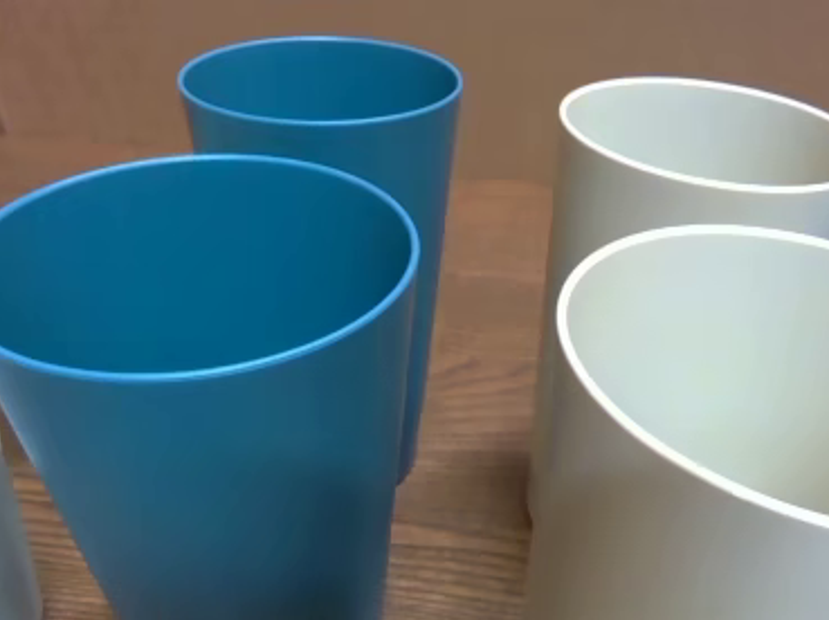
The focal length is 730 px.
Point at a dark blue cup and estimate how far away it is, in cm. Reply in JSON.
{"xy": [183, 290], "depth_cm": 18.8}
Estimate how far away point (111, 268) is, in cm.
17.4
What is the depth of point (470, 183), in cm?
58.2
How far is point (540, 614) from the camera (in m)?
0.162
